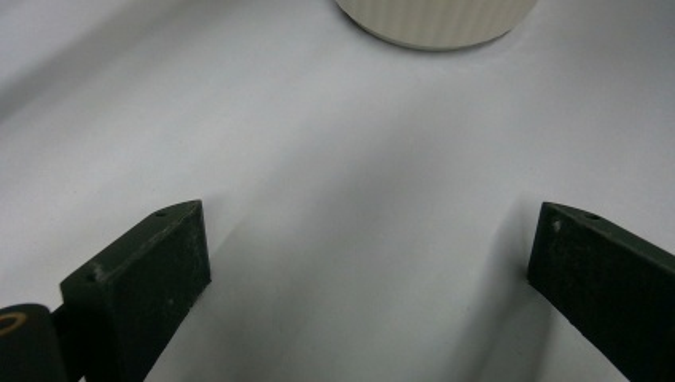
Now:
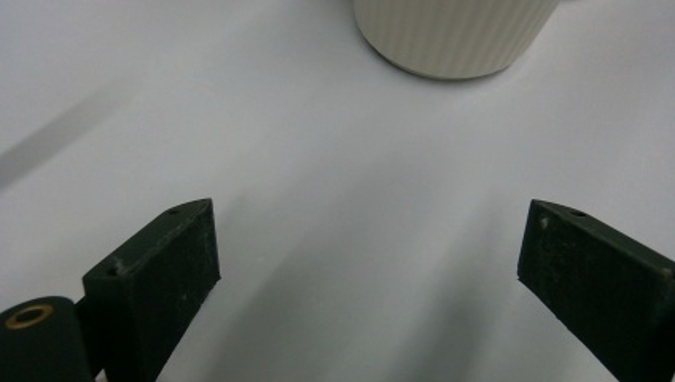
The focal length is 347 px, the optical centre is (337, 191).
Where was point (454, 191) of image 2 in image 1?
[448, 183]
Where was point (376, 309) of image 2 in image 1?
[358, 330]
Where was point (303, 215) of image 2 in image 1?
[269, 220]
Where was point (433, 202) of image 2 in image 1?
[424, 198]
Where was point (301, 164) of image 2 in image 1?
[267, 159]
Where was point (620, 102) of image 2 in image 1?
[639, 69]
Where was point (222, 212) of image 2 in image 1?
hidden
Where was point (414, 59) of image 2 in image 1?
[397, 28]
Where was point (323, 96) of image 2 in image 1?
[293, 76]
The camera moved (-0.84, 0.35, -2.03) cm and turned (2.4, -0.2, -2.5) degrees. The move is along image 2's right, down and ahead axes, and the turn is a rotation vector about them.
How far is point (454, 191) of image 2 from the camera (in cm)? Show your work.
In image 1: (448, 183)
Lens distortion: small
Without the rotation = (448, 183) rotated by (-2.4, 0.2, 2.5) degrees = (449, 202)
Parallax in y = 202 - 191 = 11 px
Pixels from centre = 202 - 191 = 11 px
Depth = (focal length * move down - pixels from centre * move ahead) / parallax = (347 * 0.35 - 11 * (-2.03)) / 11 = (121.45 - (-22.33)) / 11 = 143.78 / 11 = 13.1 cm
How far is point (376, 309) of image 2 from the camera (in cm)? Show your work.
In image 1: (358, 330)
Lens distortion: small
Without the rotation = (358, 330) rotated by (-2.4, 0.2, 2.5) degrees = (353, 348)
Parallax in y = 348 - 309 = 39 px
Pixels from centre = 348 - 191 = 157 px
Depth = (focal length * move down - pixels from centre * move ahead) / parallax = (347 * 0.35 - 157 * (-2.03)) / 39 = (121.45 - (-318.71)) / 39 = 440.16 / 39 = 11.3 cm
